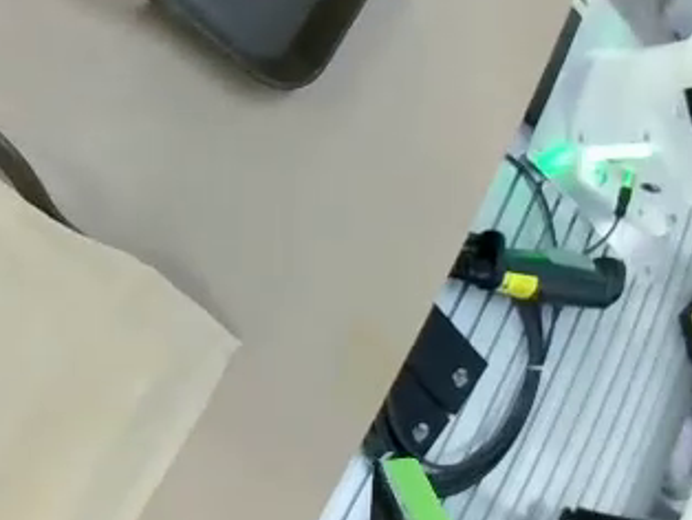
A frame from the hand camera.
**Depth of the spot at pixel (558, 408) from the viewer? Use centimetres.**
approximately 80.1 centimeters

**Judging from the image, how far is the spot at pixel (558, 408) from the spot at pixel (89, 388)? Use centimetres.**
approximately 54.6 centimeters

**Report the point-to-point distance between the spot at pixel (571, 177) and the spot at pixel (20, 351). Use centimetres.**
approximately 59.4 centimeters

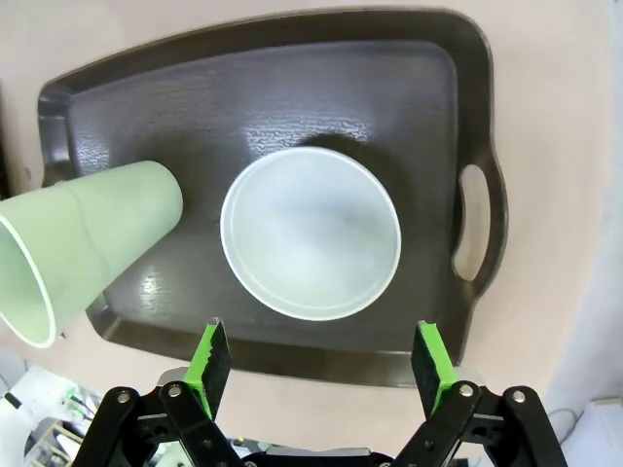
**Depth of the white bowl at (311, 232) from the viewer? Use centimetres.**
approximately 26.4 centimeters

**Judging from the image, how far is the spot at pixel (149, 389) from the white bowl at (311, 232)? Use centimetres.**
approximately 33.7 centimeters

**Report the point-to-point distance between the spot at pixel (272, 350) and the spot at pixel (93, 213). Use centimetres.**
approximately 20.5 centimeters

